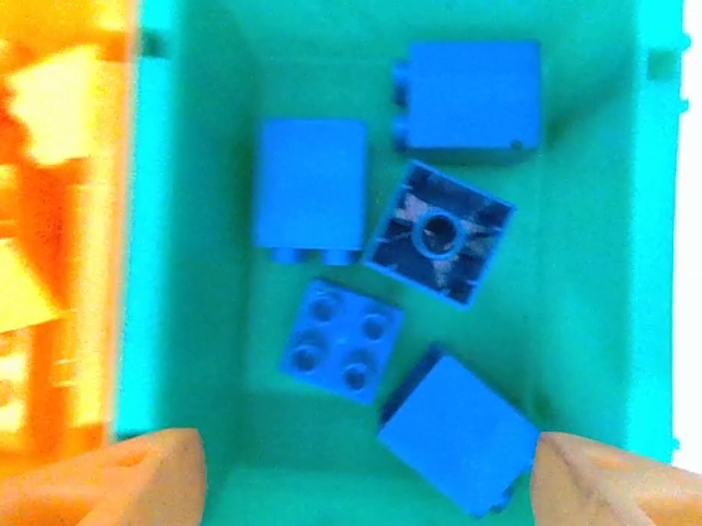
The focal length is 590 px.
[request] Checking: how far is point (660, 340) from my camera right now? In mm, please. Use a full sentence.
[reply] Relative to the camera, point (660, 340) sits at a depth of 124 millimetres.
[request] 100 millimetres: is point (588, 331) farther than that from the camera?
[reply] Yes
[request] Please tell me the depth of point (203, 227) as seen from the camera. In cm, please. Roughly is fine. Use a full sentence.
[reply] Looking through the camera, point (203, 227) is about 15 centimetres away.
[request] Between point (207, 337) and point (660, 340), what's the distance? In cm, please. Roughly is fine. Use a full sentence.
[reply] As the crow flies, point (207, 337) to point (660, 340) is 11 centimetres.
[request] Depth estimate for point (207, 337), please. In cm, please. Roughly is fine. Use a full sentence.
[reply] The range from the camera to point (207, 337) is 16 centimetres.
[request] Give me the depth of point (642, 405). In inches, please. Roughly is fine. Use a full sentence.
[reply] Measured from the camera, point (642, 405) is 5 inches away.
